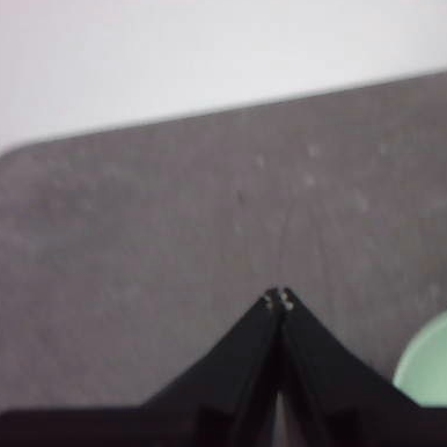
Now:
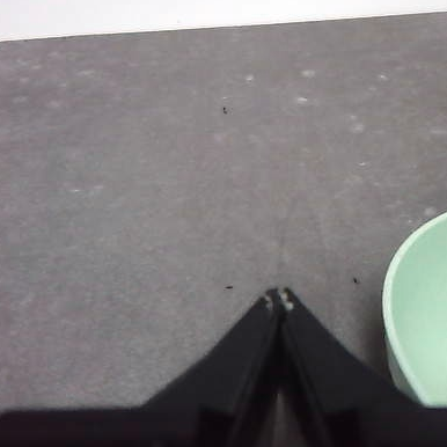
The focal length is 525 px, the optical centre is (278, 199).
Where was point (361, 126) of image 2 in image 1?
[366, 204]
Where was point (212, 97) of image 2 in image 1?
[228, 185]
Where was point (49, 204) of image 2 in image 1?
[93, 310]
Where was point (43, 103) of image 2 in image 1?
[77, 205]
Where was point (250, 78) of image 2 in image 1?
[261, 161]
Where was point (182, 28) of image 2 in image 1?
[195, 113]
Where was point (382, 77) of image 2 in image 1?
[382, 149]
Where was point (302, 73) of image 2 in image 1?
[309, 152]
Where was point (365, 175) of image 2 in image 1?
[373, 256]
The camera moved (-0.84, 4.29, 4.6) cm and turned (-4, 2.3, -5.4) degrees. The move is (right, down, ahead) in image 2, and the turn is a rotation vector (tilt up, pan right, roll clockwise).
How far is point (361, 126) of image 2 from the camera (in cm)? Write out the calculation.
Same point in image 1: (366, 204)
Lens distortion: small
With the camera's turn undone = (366, 204) rotated by (4, -2.3, 5.4) degrees = (345, 175)
Disparity in y = 175 - 126 = 49 px
Pixels from centre = 175 - 199 = -24 px
Depth = (focal length × move down - pixels from centre × move ahead) / disparity = (525 × 4.29 - (-24) × 4.6) / 49 = (2252.25 - (-110.4)) / 49 = 2362.65 / 49 = 48.2 cm
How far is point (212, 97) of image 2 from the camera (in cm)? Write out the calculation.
Same point in image 1: (228, 185)
Lens distortion: small
With the camera's turn undone = (228, 185) rotated by (4, -2.3, 5.4) degrees = (210, 142)
Disparity in y = 142 - 97 = 45 px
Pixels from centre = 142 - 199 = -57 px
Depth = (focal length × move down - pixels from centre × move ahead) / disparity = (525 × 4.29 - (-57) × 4.6) / 45 = (2252.25 - (-262.2)) / 45 = 2514.45 / 45 = 55.9 cm
